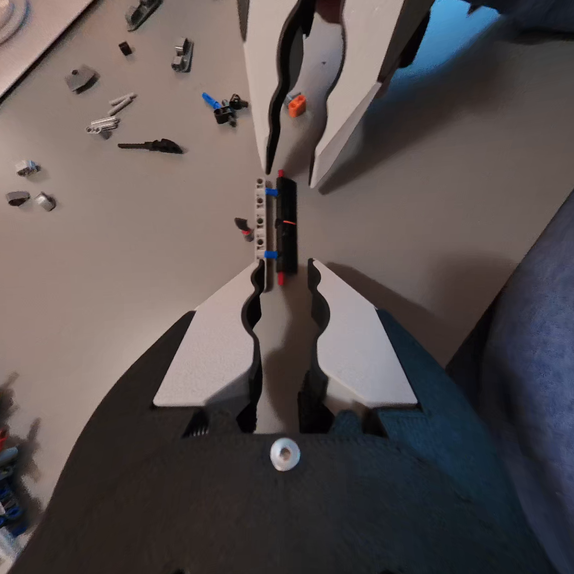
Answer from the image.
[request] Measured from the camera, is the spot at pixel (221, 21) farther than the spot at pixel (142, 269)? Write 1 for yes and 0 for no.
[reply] 1
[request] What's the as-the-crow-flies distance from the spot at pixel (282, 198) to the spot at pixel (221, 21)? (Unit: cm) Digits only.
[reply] 20
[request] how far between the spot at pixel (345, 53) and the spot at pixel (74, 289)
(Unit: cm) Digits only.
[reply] 23
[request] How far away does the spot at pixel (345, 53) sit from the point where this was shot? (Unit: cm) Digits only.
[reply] 12
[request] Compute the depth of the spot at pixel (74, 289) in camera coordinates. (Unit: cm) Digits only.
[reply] 19
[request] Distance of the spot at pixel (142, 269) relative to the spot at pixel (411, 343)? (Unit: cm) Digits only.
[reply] 19
